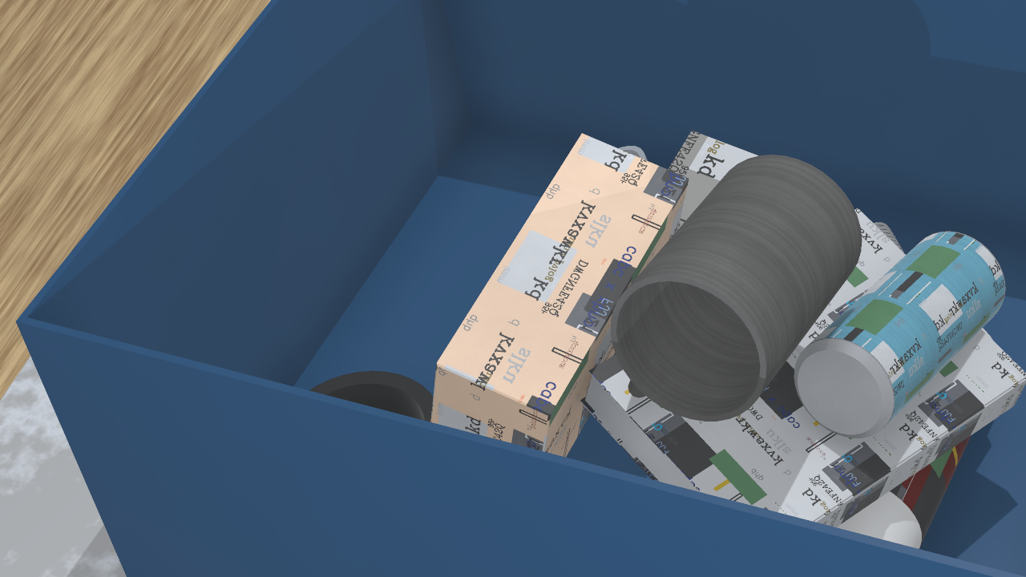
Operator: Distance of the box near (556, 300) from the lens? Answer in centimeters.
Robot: Its depth is about 123 centimeters.
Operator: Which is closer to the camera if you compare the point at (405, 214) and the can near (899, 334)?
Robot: Going with the can near (899, 334).
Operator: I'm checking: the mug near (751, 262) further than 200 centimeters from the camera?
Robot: no
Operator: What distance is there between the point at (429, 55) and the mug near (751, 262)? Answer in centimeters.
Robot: approx 43 centimeters
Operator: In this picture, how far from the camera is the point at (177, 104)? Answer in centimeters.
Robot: Roughly 266 centimeters from the viewpoint.
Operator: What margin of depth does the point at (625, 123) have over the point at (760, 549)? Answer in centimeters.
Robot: It's 46 centimeters farther away.
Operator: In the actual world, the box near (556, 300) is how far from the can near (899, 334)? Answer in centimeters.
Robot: About 17 centimeters.
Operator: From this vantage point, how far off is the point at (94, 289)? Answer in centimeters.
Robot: Somewhere near 125 centimeters.
